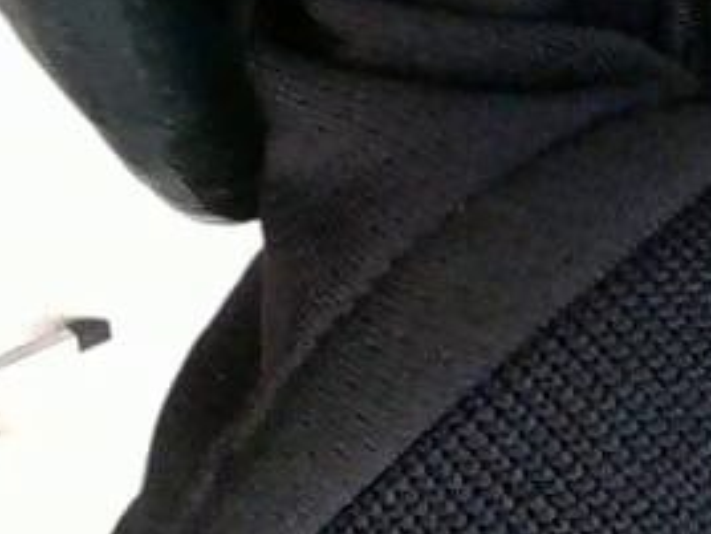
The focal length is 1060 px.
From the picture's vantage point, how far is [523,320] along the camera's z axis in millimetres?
68

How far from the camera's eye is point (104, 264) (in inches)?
35.58

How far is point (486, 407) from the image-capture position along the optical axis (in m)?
0.07

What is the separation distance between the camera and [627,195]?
7.0 cm

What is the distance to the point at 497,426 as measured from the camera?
0.229 feet

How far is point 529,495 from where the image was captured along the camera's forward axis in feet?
0.23

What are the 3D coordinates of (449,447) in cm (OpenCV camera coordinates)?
(0.6, 1.2, 7.0)

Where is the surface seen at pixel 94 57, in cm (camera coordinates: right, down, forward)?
(-1.7, -1.4, 7.3)

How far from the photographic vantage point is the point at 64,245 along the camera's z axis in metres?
0.91

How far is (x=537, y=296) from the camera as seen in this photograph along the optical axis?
0.07 m

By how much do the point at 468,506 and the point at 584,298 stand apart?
1.5cm

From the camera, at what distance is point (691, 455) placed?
0.07 meters

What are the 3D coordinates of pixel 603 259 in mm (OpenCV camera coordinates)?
(16, -1, 69)
